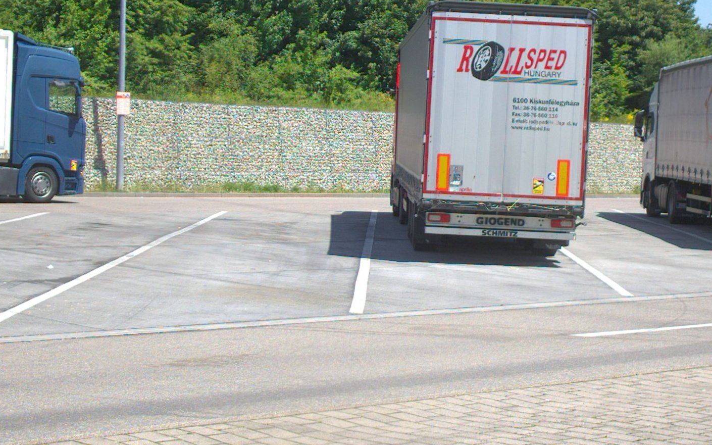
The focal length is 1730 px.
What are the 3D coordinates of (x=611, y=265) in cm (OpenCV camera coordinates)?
(405, 68, 2734)

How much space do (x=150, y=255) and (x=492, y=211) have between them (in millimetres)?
6553

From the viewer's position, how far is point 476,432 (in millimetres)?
9402

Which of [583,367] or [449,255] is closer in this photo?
[583,367]

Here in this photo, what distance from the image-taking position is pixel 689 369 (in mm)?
13371

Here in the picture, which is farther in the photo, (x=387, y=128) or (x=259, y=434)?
(x=387, y=128)

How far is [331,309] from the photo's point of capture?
19409 millimetres

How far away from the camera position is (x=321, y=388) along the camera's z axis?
39.3ft

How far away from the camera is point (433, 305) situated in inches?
799

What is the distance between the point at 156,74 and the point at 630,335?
37.4 metres

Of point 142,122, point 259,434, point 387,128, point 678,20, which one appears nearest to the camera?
point 259,434

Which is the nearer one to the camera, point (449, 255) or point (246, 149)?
point (449, 255)

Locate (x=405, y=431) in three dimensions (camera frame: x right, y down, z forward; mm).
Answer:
(266, 1123, 9378)

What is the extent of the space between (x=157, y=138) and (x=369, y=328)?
109 feet

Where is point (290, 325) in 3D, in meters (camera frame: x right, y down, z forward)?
(-0.66, 1.04, 17.62)

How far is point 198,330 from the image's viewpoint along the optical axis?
16.9 meters

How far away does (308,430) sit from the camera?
9225 millimetres

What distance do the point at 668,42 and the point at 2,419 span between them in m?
60.4

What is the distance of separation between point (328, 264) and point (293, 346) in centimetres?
1017

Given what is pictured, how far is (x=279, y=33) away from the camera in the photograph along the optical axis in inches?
2229

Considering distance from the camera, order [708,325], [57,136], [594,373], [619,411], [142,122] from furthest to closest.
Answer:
[142,122]
[57,136]
[708,325]
[594,373]
[619,411]

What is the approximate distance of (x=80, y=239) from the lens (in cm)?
2850

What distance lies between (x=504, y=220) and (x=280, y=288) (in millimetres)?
6216
